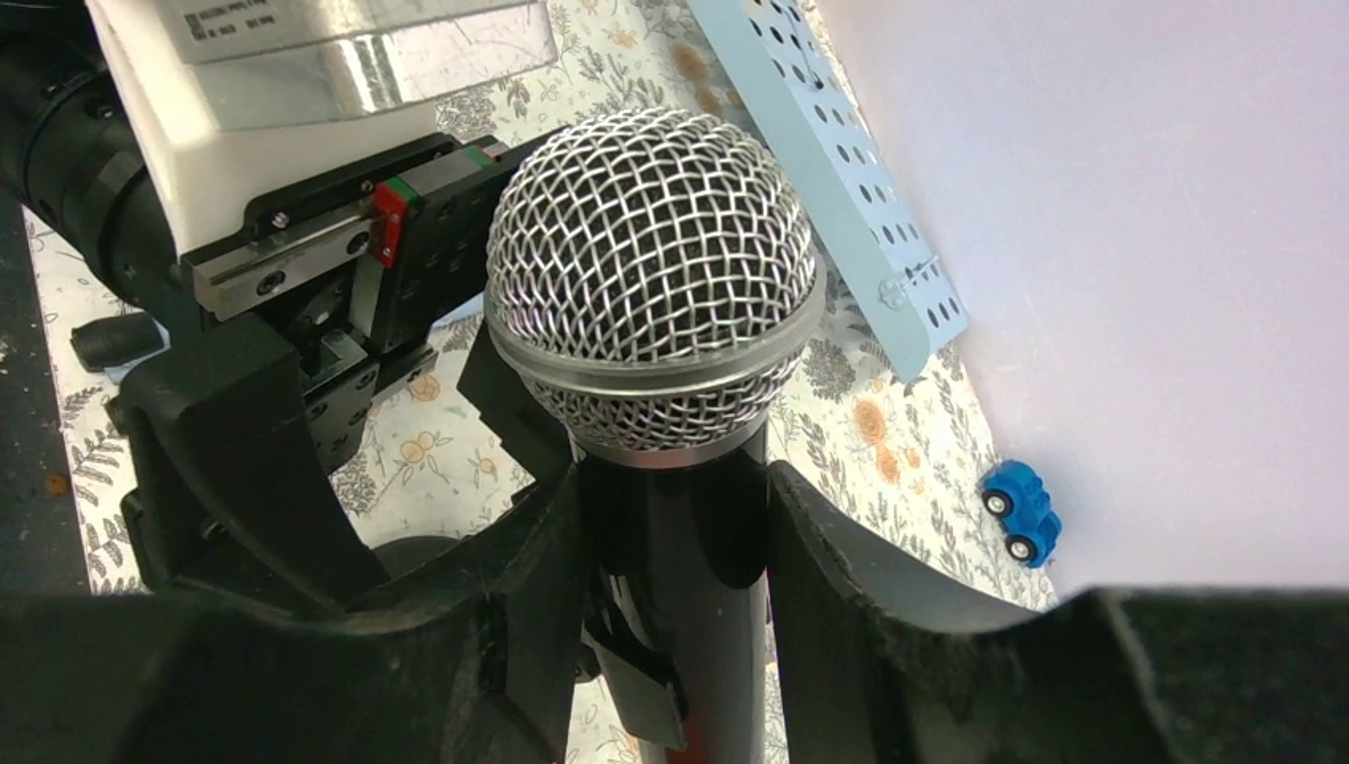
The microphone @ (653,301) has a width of 49 mm.
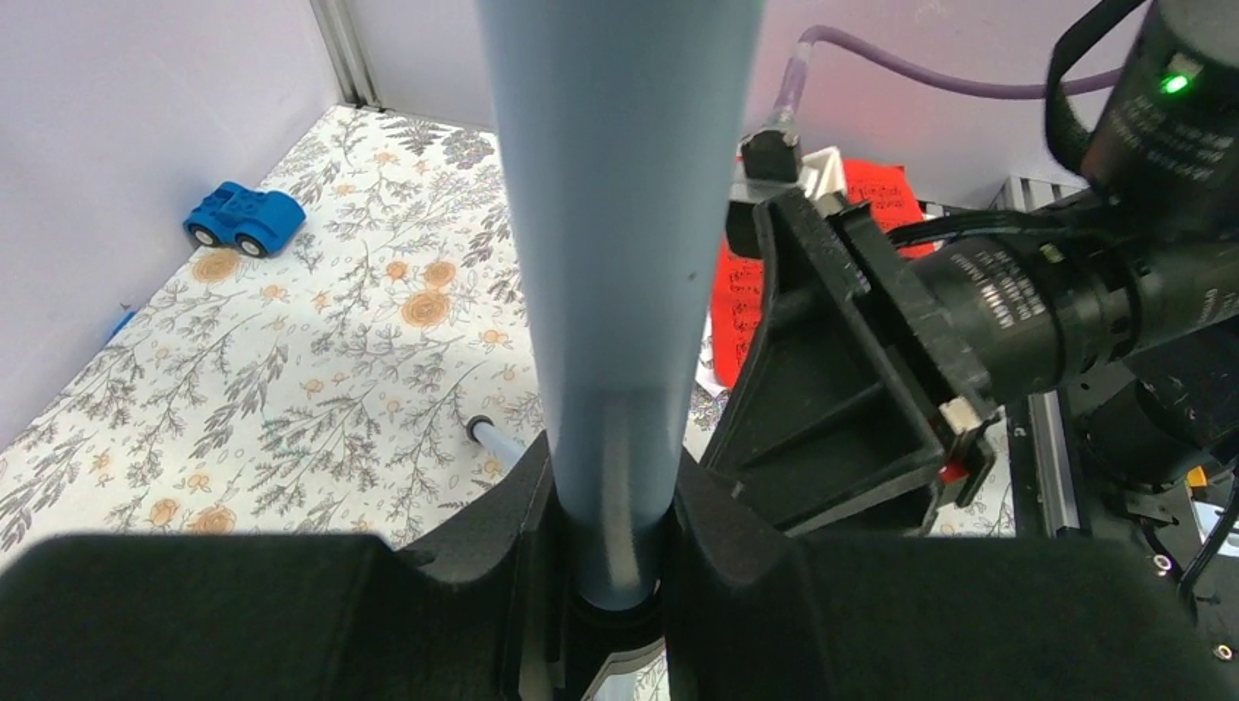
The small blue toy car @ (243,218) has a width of 51 mm.
